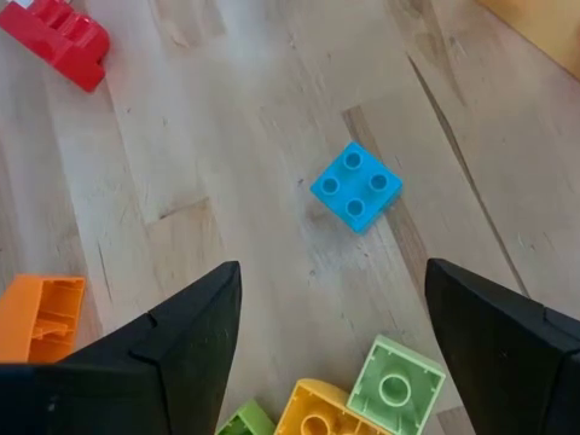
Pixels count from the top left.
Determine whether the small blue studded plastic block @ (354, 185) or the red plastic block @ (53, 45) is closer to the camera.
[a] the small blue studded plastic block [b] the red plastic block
[a]

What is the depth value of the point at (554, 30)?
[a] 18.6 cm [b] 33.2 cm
[a]

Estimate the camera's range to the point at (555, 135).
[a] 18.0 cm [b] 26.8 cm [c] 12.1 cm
[a]

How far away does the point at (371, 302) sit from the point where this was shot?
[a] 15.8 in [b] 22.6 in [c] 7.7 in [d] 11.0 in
[c]

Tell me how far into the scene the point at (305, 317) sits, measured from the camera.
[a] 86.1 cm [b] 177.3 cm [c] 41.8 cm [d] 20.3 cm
[d]

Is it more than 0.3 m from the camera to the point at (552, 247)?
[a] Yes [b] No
[b]

